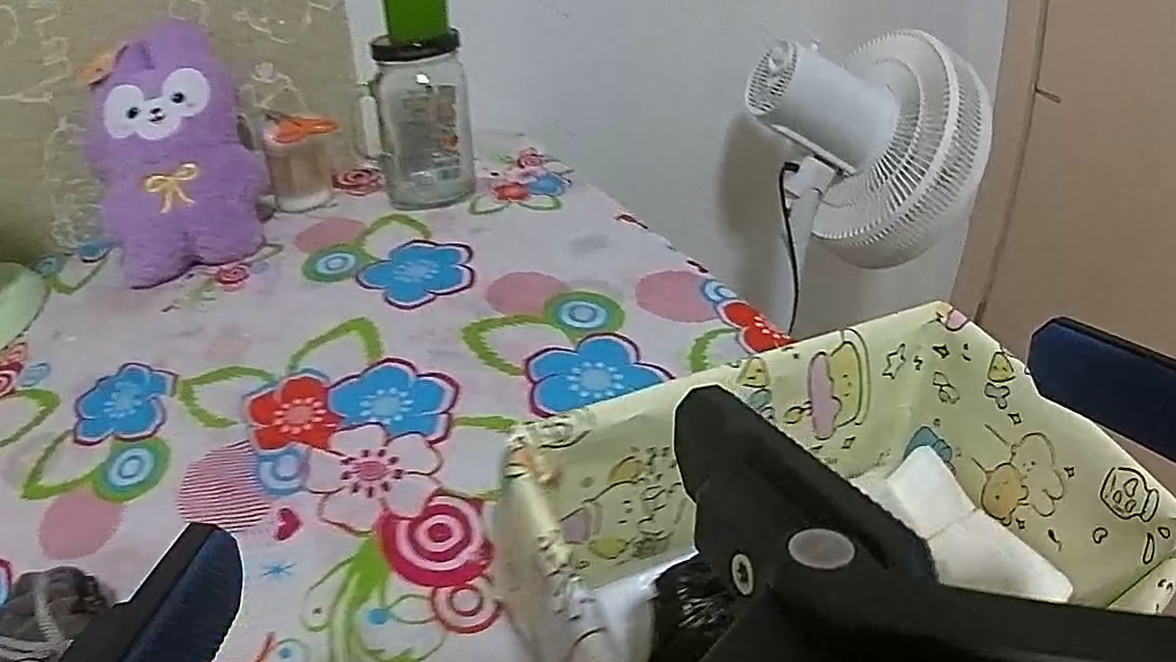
### Of the two upright gridlines in a rule-of-thirds overlay, which one, right or left, is more distant from the purple plush at (x=164, y=149)?
right

### In this photo, which edge of the small jar at (x=420, y=87) faces toward the purple plush at (x=164, y=149): right or left?
left

